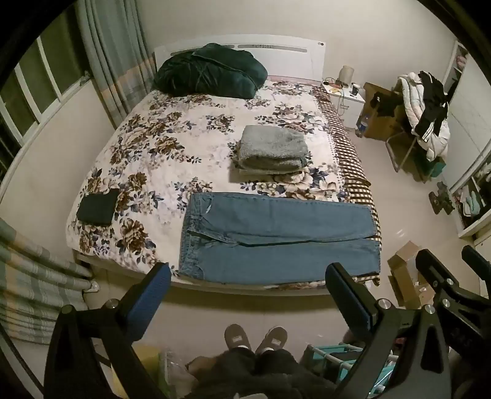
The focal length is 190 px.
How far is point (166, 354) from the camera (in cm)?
80.3
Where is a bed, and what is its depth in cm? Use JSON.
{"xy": [184, 147], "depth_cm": 99.5}
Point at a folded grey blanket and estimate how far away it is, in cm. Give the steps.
Pixel: (273, 150)
Edges: (236, 149), (308, 149)
Apparent span = 308 - 236 = 72 px
Physical span ≈ 30.8 cm
Distance from the camera = focal length * physical span / apparent span = 190 * 30.8 / 72 = 81.3 cm
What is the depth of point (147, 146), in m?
1.007
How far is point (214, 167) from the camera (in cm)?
91.8
